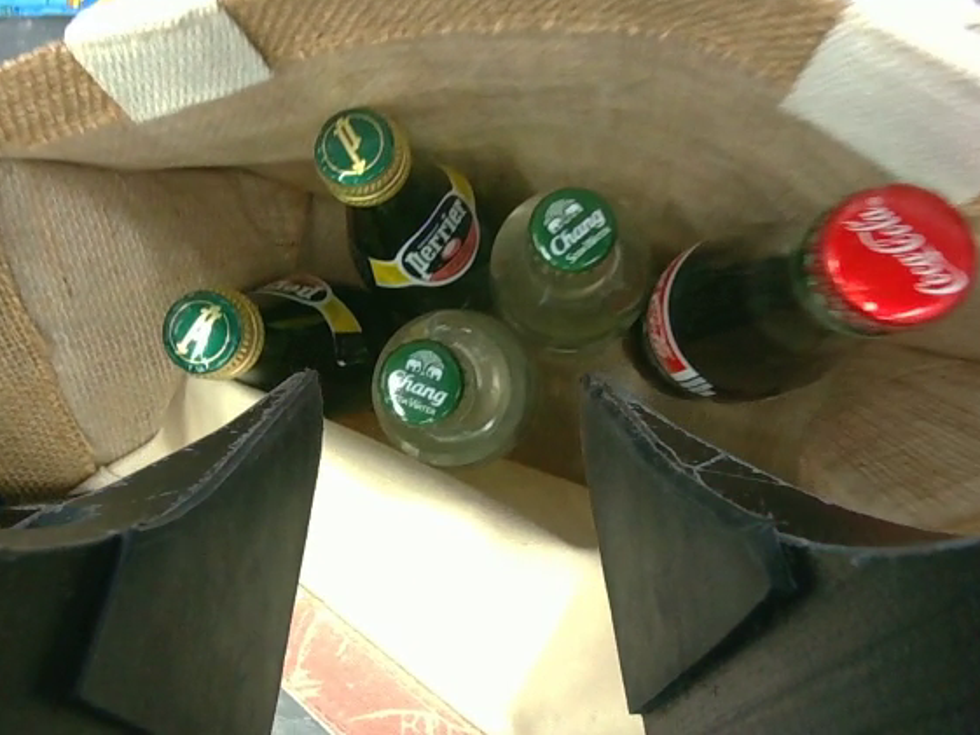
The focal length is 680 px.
Q1. Towing the Coca-Cola bottle at pixel x=755, y=311 and the red cap at pixel x=895, y=255 away from the lens together, is the Coca-Cola bottle at pixel x=755, y=311 the trailing one?
(A) no
(B) yes
A1. A

Q2. To push the Coca-Cola bottle at pixel x=755, y=311 toward the Perrier bottle at pixel x=420, y=238, should I put my hand on the left or right side of the Coca-Cola bottle at pixel x=755, y=311, as seen from the camera?
(A) right
(B) left
A2. A

Q3. To avoid crossing, the arm entering from the image's right edge should take which object, the Perrier bottle at pixel x=420, y=238 or the Coca-Cola bottle at pixel x=755, y=311?
(A) the Perrier bottle
(B) the Coca-Cola bottle
A3. B

Q4. If this photo were cut into a left photo and a right photo, which one, left or right, would the red cap at pixel x=895, y=255 mostly be missing from?
(A) left
(B) right
A4. A

Q5. A laser rangefinder at the camera fires one pulse that strikes both the Coca-Cola bottle at pixel x=755, y=311 and the red cap at pixel x=895, y=255. Does the reflection off the Coca-Cola bottle at pixel x=755, y=311 come back earlier?
(A) yes
(B) no
A5. B

